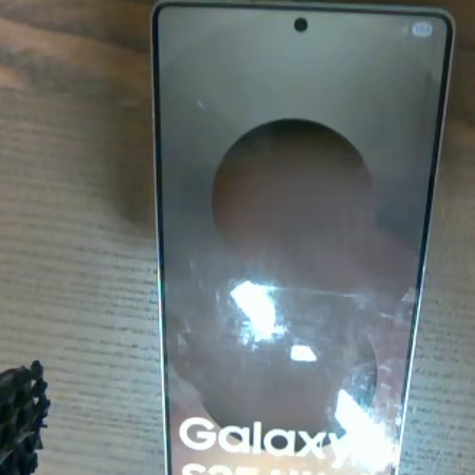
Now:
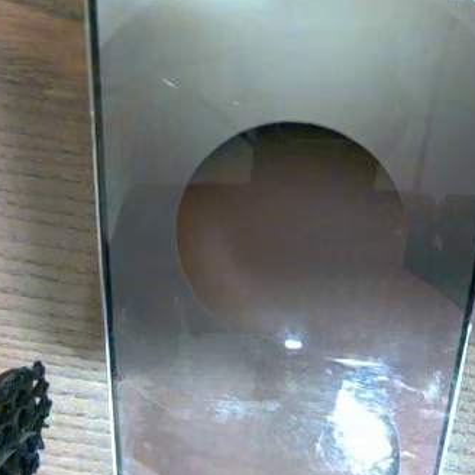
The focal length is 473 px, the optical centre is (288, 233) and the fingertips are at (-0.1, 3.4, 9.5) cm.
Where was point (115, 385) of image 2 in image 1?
[164, 316]
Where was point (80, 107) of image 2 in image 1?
[143, 112]
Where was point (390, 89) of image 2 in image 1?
[360, 96]
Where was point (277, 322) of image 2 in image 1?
[284, 266]
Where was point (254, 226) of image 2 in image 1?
[267, 195]
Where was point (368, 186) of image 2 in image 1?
[348, 164]
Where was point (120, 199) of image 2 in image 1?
[171, 176]
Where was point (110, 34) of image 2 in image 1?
[167, 62]
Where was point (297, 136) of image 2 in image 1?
[296, 129]
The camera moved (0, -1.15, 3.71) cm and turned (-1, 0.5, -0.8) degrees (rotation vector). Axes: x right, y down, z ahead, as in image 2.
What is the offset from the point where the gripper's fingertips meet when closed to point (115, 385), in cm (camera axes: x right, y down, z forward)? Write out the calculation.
In image 1: (164, 316)
Lens distortion: small
With the camera's turn undone = (164, 316) rotated by (1, -0.5, 0.8) degrees = (159, 306)
Parallax in y = 306 − 385 = -79 px
Pixels from centre = 306 − 233 = 73 px
Depth = (focal length × move down − pixels from centre × move ahead) ÷ parallax = (473 × (-1.15) − 73 × 3.71) ÷ (-79) = (-543.95 − 270.83) ÷ (-79) = -814.78 ÷ (-79) = 10.3 cm
Right of the camera = (x − centre x) × depth ÷ focal length = (115 − 288) × 10.3 ÷ 473 = -3.8 cm
Down from the camera = (y − centre y) × depth ÷ focal length = (385 − 233) × 10.3 ÷ 473 = 3.3 cm
Offset = (right, down, depth) − fingertips = (-3.8, 3.3, 10.3) − (-0.1, 3.4, 9.5) = (-3.7, -0.1, 0.8) cm
If I closed now, would that point be between the fingertips? maybe
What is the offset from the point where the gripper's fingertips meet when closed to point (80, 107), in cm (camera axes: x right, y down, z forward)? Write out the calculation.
In image 1: (143, 112)
Lens distortion: small
With the camera's turn undone = (143, 112) rotated by (1, -0.5, 0.8) degrees = (140, 101)
Parallax in x = 140 − 80 = 60 px
Pixels from centre = 140 − 288 = -148 px
Depth = (focal length × move right − pixels from centre × move ahead) ÷ parallax = (473 × 0 − (-148) × 3.71) ÷ 60 = (0 − (-549.08)) ÷ 60 = 549.08 ÷ 60 = 9.2 cm
Right of the camera = (x − centre x) × depth ÷ focal length = (80 − 288) × 9.2 ÷ 473 = -4.0 cm
Down from the camera = (y − centre y) × depth ÷ focal length = (107 − 233) × 9.2 ÷ 473 = -2.5 cm
Offset = (right, down, depth) − fingertips = (-4.0, -2.5, 9.2) − (-0.1, 3.4, 9.5) = (-3.9, -5.9, -0.3) cm
If I closed now, would that point be between the fingertips? no
